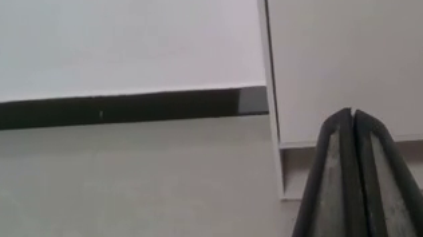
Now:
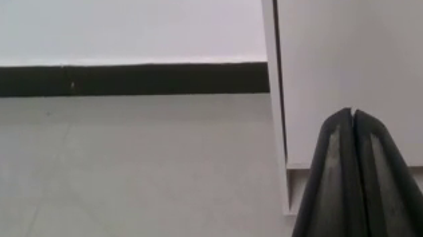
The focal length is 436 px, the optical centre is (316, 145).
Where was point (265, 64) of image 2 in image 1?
[262, 86]
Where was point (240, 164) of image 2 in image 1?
[242, 164]
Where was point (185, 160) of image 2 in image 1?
[196, 163]
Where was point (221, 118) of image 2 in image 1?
[225, 132]
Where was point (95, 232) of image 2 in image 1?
[124, 219]
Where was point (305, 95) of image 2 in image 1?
[292, 76]
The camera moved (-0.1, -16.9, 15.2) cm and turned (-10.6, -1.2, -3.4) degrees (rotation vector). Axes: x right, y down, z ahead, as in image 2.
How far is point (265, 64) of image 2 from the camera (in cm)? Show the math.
Same point in image 1: (262, 86)
Lens distortion: small
Without the rotation = (262, 86) rotated by (10.6, 1.2, 3.4) degrees = (275, -2)
Disparity in y = -2 − 64 = -66 px
Pixels from centre = -2 − 145 = -147 px
Depth = (focal length × move down − pixels from centre × move ahead) / disparity = (436 × (-16.9) − (-147) × 15.2) / (-66) = (-7368.4 − (-2234.4)) / (-66) = -5134 / (-66) = 77.8 cm
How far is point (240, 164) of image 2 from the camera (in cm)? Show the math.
Same point in image 1: (242, 164)
Lens distortion: small
Without the rotation = (242, 164) rotated by (10.6, 1.2, 3.4) degrees = (252, 79)
Disparity in y = 79 − 164 = -85 px
Pixels from centre = 79 − 145 = -66 px
Depth = (focal length × move down − pixels from centre × move ahead) / disparity = (436 × (-16.9) − (-66) × 15.2) / (-85) = (-7368.4 − (-1003.2)) / (-85) = -6365.2 / (-85) = 74.9 cm
